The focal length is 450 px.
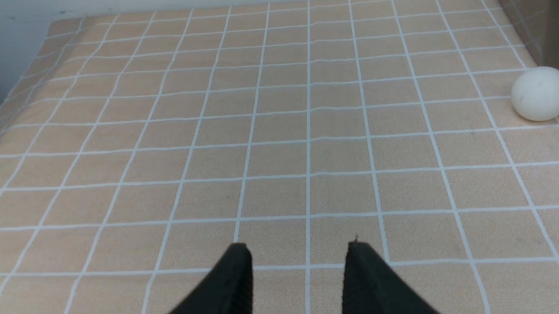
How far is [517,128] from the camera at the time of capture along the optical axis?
0.341 metres

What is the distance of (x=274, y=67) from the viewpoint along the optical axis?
0.446 m

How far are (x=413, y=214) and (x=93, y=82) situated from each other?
340 millimetres

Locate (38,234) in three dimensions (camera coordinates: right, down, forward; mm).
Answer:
(-167, 54, 318)

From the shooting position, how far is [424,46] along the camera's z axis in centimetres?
44.3

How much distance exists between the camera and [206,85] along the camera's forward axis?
434mm

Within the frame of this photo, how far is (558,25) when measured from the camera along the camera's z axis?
34.0 centimetres

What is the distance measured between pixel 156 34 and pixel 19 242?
292 mm

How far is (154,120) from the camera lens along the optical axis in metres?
0.402

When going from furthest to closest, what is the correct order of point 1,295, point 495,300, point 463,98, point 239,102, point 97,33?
point 97,33 → point 239,102 → point 463,98 → point 1,295 → point 495,300

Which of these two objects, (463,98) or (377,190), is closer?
(377,190)

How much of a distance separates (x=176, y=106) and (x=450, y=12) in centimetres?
30.8

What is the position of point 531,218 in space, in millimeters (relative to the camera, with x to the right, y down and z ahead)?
(158, 39, 280)

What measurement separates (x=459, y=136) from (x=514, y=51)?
138 millimetres

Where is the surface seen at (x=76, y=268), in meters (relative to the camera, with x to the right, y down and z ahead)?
(-0.130, 0.072, 0.292)

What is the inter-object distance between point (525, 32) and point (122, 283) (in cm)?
39.6

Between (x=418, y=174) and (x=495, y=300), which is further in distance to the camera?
(x=418, y=174)

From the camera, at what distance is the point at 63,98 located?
44.4 cm

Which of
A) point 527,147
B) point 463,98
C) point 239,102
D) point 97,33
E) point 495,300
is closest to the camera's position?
point 495,300

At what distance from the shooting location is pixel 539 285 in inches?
9.71

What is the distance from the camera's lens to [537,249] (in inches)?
10.36

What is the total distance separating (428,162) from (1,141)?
0.361 meters

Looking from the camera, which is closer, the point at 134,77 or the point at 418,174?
the point at 418,174
